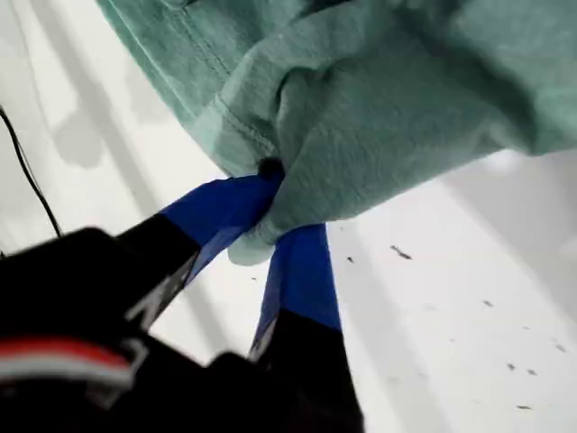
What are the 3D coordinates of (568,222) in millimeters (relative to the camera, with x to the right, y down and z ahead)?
(113, 2, 179)

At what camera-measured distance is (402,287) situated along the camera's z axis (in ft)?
0.80

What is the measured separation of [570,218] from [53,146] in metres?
0.35

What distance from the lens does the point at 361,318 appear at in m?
0.28

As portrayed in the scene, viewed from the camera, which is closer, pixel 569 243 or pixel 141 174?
pixel 569 243

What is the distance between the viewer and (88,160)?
13.42 inches

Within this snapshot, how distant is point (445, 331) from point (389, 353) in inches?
1.84

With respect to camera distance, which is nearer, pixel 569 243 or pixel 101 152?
pixel 569 243

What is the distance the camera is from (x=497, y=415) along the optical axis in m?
0.25

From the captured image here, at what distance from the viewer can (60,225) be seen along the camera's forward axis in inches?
16.84

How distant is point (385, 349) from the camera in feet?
0.91

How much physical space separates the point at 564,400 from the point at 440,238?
0.10 m

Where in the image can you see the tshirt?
(379, 108)

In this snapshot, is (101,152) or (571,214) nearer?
(571,214)

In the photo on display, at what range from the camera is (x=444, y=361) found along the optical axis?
254 mm

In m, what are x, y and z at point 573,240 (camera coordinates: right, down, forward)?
(0.117, 0.010, 0.182)

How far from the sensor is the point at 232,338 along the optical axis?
378 mm

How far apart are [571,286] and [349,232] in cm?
10.4
